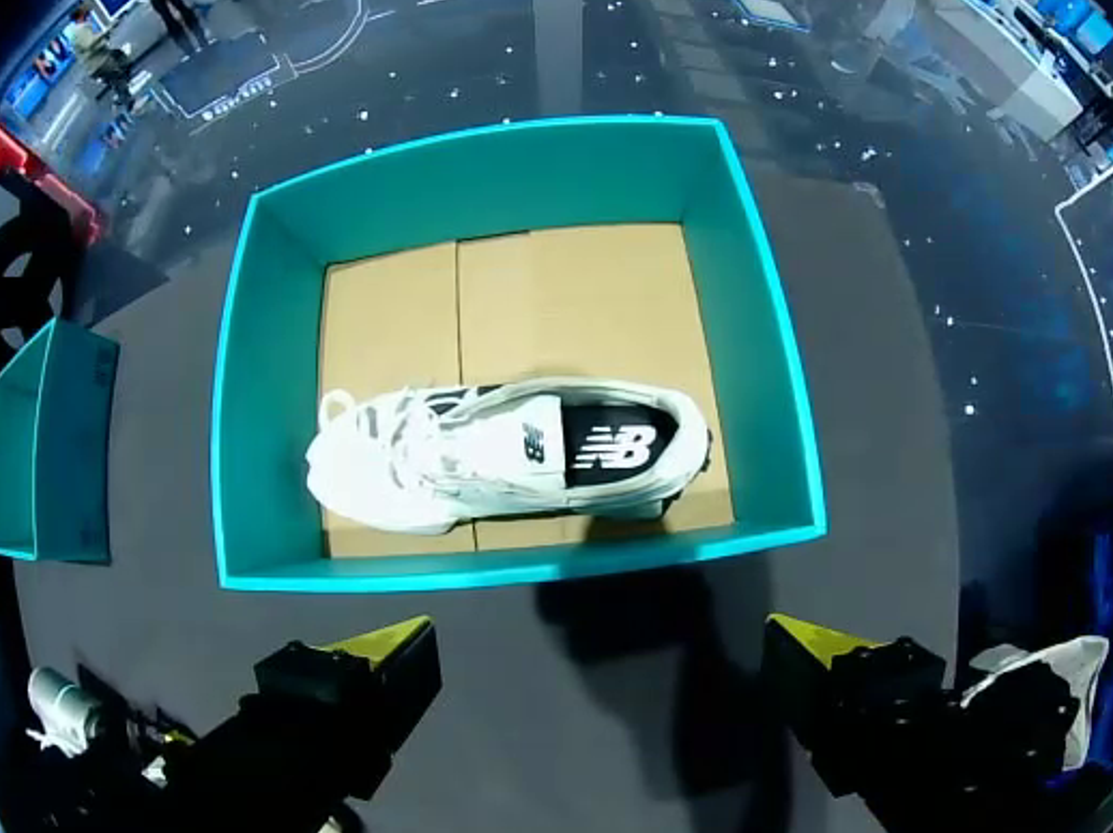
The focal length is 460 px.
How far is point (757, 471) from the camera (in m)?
0.31
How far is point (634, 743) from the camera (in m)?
0.34
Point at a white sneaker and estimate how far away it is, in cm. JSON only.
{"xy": [508, 451], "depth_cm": 25.8}
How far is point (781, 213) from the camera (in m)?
0.41
